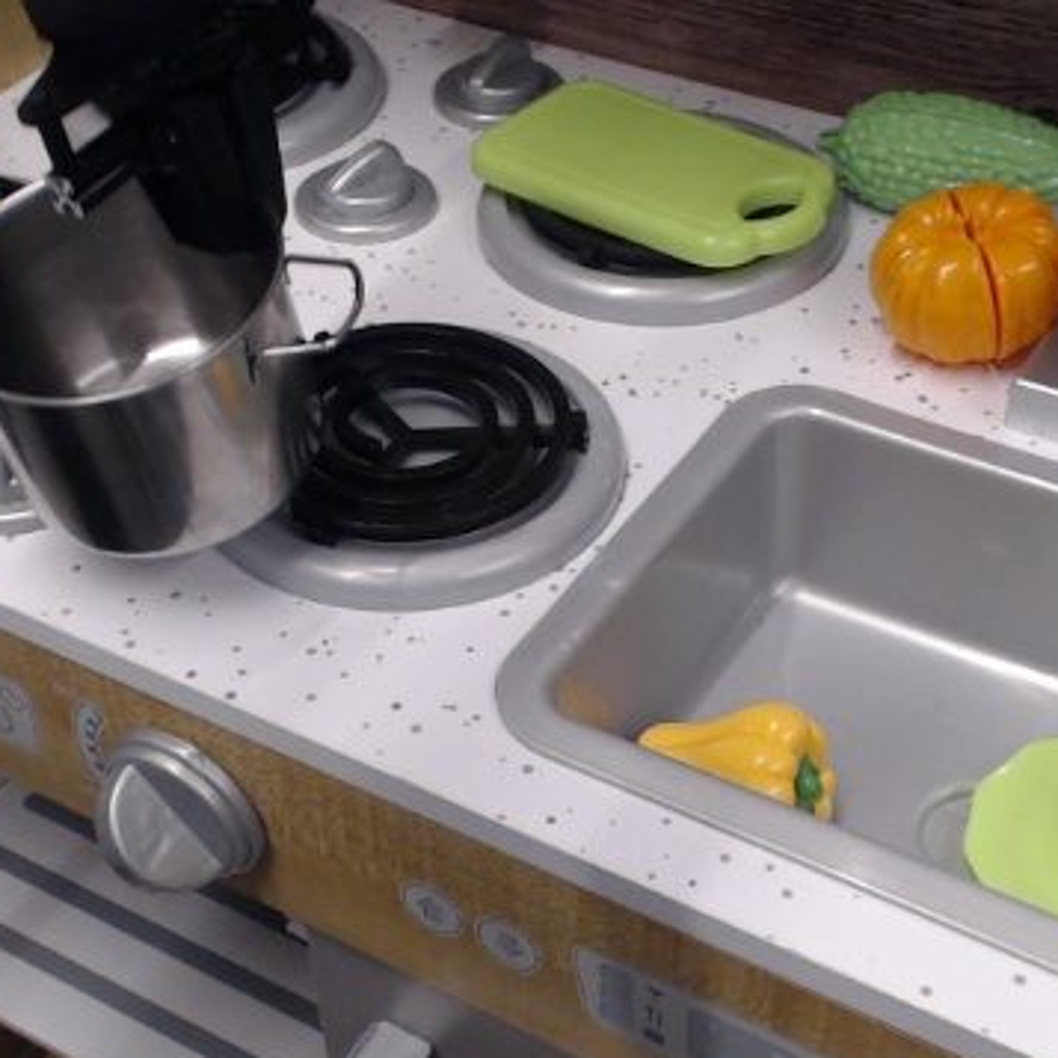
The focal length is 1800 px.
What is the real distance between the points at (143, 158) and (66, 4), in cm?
4.2
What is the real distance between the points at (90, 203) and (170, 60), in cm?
4.2
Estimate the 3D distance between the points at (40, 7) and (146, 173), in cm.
5.0
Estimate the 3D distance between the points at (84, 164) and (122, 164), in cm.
1.0
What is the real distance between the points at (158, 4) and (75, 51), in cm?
3.0
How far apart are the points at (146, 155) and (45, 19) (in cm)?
4.4
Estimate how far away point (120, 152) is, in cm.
46.5
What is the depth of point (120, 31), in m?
0.460
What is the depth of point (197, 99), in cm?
48.3
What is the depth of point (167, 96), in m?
0.484
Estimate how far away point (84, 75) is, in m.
0.458
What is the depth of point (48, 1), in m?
0.466
